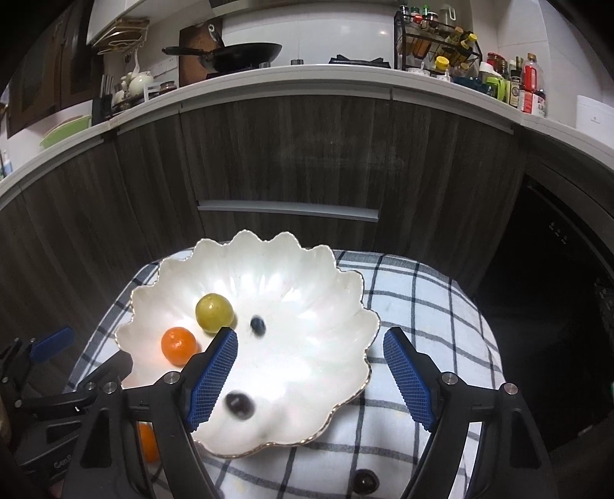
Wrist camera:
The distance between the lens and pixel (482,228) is 22.6 inches.
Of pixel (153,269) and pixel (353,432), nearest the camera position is pixel (353,432).
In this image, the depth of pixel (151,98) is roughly 31.5 inches.
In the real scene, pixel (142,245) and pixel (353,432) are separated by 43.2 inches, point to point.
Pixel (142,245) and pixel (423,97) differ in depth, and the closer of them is pixel (423,97).
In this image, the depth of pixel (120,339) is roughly 7.3 inches.
